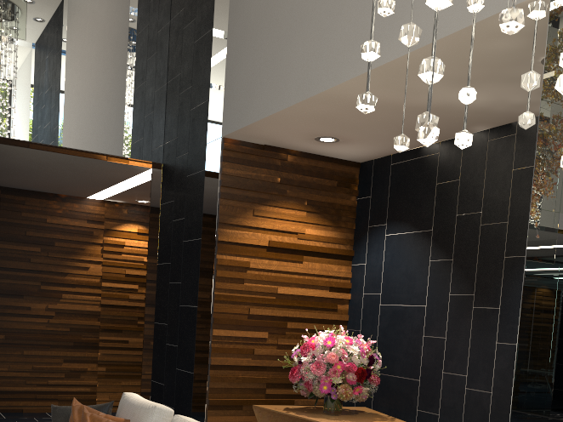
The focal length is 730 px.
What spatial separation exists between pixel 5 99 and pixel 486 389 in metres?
4.61

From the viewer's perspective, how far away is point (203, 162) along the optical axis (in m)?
6.27

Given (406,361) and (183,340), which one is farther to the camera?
(183,340)

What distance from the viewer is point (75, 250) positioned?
9.59m

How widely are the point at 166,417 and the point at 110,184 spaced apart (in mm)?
4767

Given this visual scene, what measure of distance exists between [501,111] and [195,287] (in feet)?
9.05

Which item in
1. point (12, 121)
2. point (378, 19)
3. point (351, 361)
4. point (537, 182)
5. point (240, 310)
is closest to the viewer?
point (537, 182)

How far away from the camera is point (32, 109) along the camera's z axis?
6664mm

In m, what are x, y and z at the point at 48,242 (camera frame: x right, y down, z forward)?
(-2.95, 0.40, 9.42)

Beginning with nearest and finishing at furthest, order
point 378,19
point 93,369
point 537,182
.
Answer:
point 537,182, point 378,19, point 93,369

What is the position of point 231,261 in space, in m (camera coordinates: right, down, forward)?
(-0.39, 0.40, 5.89)

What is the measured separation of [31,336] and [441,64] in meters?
8.69

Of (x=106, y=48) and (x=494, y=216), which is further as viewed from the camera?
(x=106, y=48)

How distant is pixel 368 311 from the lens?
6.14 meters

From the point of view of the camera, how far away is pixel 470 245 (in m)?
5.20

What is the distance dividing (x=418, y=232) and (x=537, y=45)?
2.17m

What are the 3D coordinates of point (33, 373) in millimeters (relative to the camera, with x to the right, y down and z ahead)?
(-3171, 2027, 9130)

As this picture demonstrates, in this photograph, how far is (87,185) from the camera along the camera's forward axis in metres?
8.79

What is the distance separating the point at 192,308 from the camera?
6156 mm

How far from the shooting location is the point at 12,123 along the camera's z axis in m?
6.57

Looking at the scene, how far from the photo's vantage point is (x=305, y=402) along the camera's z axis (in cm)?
611

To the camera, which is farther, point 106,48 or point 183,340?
point 106,48

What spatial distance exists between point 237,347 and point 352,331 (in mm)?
1067
